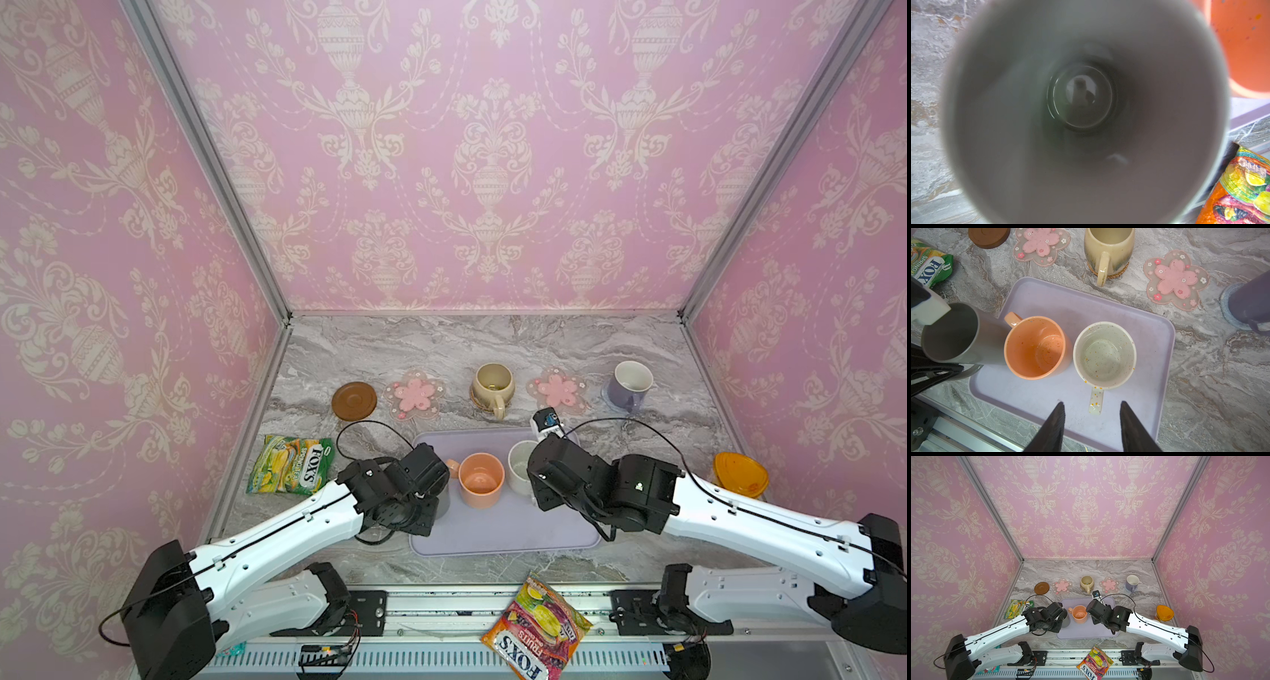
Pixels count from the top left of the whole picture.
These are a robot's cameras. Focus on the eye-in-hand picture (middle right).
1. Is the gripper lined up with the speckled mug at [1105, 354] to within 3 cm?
no
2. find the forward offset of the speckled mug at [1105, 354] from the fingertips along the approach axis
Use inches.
6.3 in
